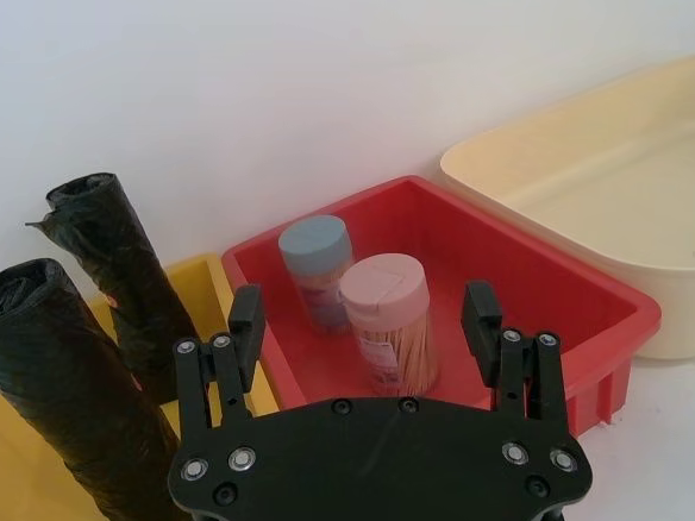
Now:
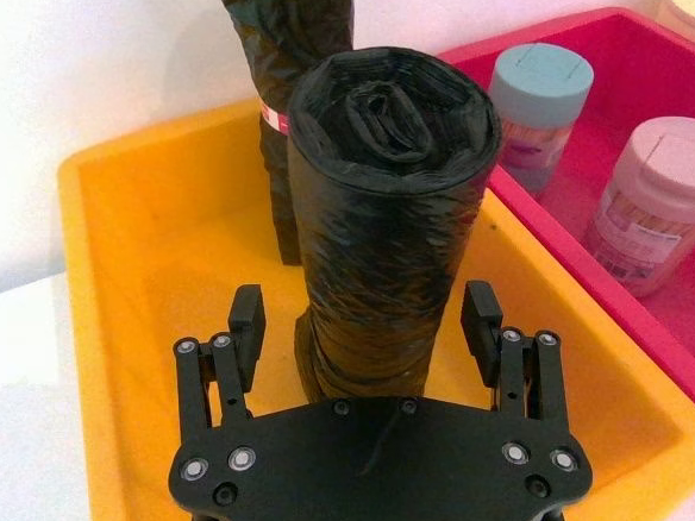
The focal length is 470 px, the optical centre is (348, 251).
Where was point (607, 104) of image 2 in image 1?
[427, 243]
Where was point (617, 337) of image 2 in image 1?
hidden
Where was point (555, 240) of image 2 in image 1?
[270, 358]
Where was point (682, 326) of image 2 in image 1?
hidden
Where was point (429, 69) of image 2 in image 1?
[41, 268]
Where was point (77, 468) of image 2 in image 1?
out of view
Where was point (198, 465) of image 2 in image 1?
on the gripper
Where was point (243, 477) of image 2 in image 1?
on the gripper
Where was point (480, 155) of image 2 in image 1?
[16, 310]
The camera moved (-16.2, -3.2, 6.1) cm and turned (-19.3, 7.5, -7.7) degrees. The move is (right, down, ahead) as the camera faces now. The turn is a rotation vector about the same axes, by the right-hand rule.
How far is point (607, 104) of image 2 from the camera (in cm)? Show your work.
In image 1: (427, 243)
Lens distortion: small
Corrected for the turn = (427, 243) rotated by (19.3, -7.5, 7.7) degrees = (379, 86)
Parallax in x = 379 − 607 = -228 px
Pixels from centre = 379 − 348 = 31 px
Depth = (focal length × move right − pixels from centre × move ahead) ÷ parallax = (470 × (-16.2) − 31 × 6.1) ÷ (-228) = (-7614 − 189.1) ÷ (-228) = -7803.1 ÷ (-228) = 34.2 cm
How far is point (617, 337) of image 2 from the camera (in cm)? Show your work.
In image 1: hidden, so can't triangulate
Depth by eye ≈ 16.2 cm
